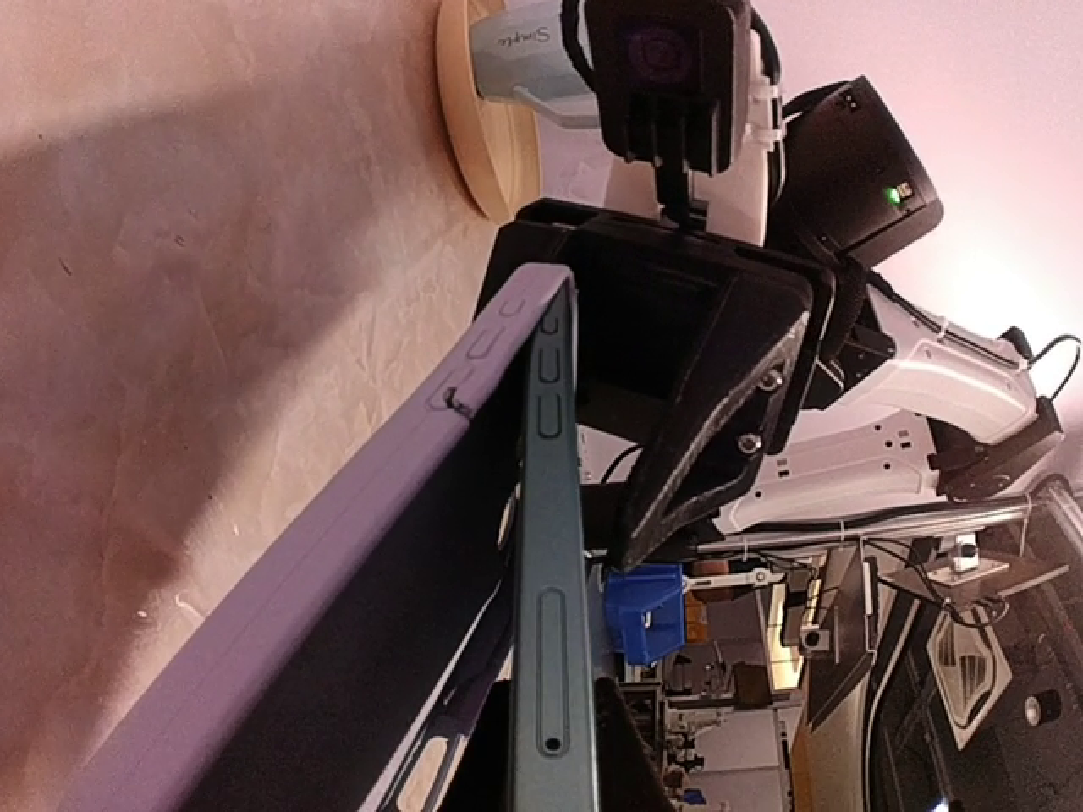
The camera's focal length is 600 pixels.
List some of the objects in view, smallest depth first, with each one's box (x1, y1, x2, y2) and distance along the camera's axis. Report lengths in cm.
white cup: [470, 0, 599, 129], 34.6 cm
round wooden tray: [437, 0, 542, 225], 42.5 cm
blue plastic bin: [604, 565, 685, 665], 86.3 cm

